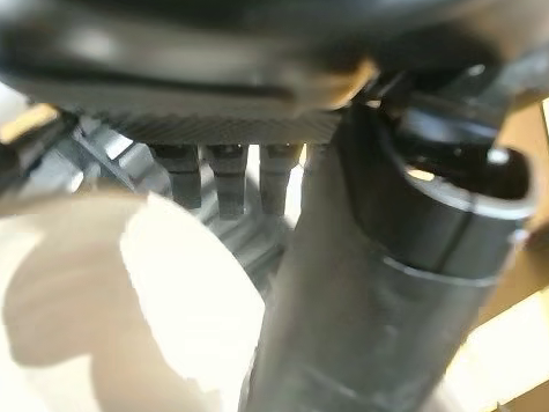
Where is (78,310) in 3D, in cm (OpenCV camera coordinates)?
(-7.0, 3.7, 12.1)

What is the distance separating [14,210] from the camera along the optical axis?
0.339 ft

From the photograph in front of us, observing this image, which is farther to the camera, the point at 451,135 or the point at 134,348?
the point at 134,348

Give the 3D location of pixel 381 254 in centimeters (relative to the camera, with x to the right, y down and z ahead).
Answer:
(1.6, 0.7, 5.1)

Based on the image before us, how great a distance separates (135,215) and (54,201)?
0.077ft

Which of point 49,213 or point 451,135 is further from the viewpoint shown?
point 49,213

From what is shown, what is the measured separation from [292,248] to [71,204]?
7.9 cm

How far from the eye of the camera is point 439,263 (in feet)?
0.160

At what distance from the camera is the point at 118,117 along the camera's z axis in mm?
73

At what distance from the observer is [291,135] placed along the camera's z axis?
0.083 metres

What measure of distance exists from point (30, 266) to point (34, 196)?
21 mm

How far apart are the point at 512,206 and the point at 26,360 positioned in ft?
0.413

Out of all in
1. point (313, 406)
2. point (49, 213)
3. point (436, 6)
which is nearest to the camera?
point (436, 6)

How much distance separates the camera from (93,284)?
11.1 centimetres

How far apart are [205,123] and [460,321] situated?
0.061 m

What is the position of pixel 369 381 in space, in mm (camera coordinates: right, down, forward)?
(17, 31, 58)

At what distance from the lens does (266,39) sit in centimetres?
4.7

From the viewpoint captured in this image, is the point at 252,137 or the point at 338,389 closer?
the point at 338,389

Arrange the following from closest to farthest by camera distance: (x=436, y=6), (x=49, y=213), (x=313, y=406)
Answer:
(x=436, y=6), (x=313, y=406), (x=49, y=213)

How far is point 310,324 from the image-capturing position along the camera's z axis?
5.9 cm

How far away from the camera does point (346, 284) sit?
0.177 ft

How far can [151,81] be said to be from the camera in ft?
0.176

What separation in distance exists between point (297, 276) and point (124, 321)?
3.37 inches
